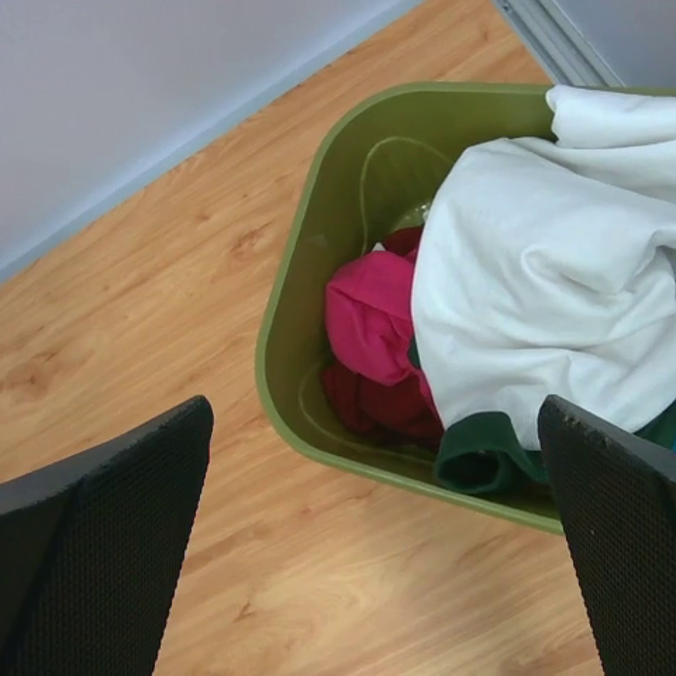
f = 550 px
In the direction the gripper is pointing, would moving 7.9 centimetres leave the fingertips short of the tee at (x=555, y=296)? Yes.
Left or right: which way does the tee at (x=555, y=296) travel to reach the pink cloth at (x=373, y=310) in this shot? left
